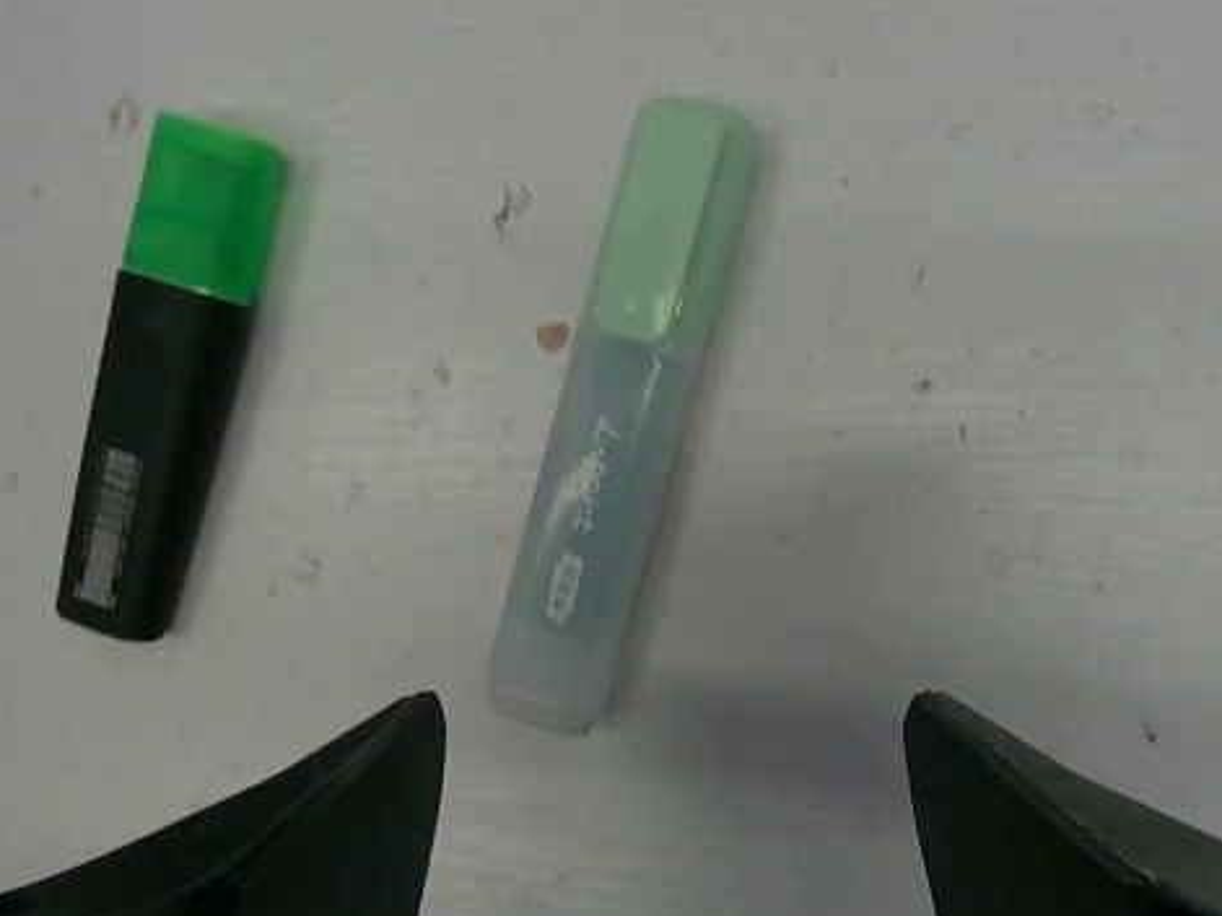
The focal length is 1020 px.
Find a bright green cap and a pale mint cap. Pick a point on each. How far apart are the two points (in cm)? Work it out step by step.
Bright green cap: pixel (211, 203), depth ≈ 19.6 cm
Pale mint cap: pixel (678, 219), depth ≈ 18.2 cm
Gap across the image ≈ 9.1 cm
Depth gap = 19.6 − 18.2 = 1.4 cm
Straight-line distance = √(gap across the image² + depth gap²) = √(9.1² + 1.4²) = 9.2 cm
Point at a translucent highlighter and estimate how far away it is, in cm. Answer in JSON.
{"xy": [572, 561], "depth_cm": 18.6}
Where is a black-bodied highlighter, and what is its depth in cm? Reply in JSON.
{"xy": [138, 494], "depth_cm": 20.2}
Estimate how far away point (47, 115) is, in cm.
21.8
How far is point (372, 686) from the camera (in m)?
0.21
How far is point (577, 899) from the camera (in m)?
0.20
